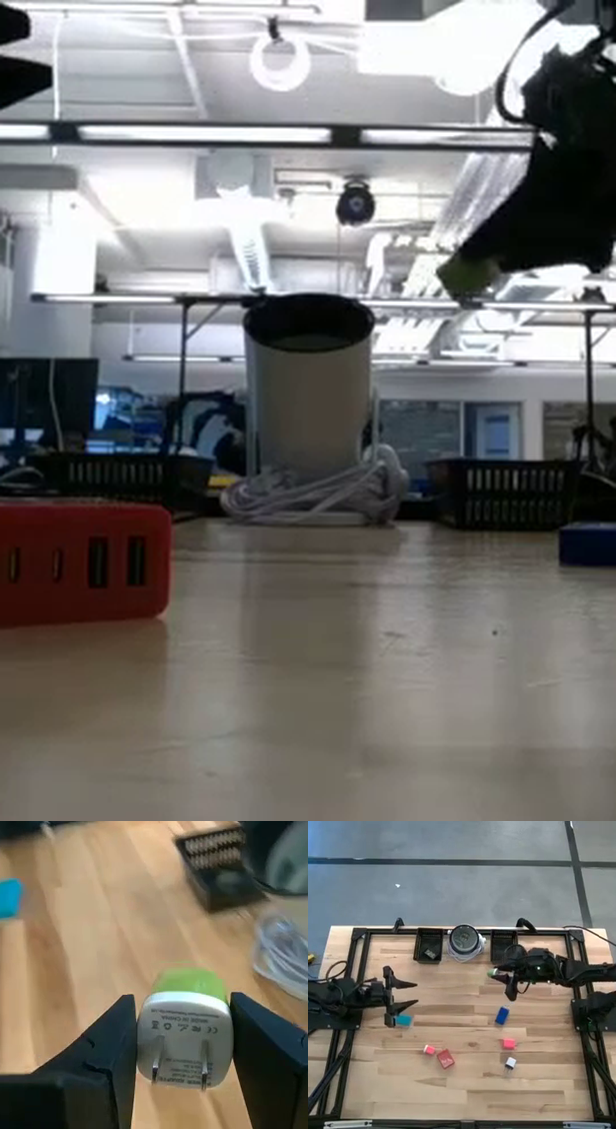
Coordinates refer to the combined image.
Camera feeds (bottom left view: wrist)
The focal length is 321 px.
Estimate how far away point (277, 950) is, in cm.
31.5
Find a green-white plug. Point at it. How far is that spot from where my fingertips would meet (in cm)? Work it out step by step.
Where the fingertips would meet: pixel (188, 1005), depth ≈ 10.9 cm
Green-white plug: pixel (183, 1023), depth ≈ 9.2 cm
Forward = object depth − fingertip depth = 9.2 − 10.9 = -1.7 cm
Right of the fingertips ≈ -0.3 cm
Down from the fingertips ≈ 0.2 cm
Total distance = √(forward² + right² + down²) = √((-1.7)² + (-0.3)² + 0.2²) = 1.7 cm
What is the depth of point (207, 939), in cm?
36.5
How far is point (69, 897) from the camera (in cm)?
42.9
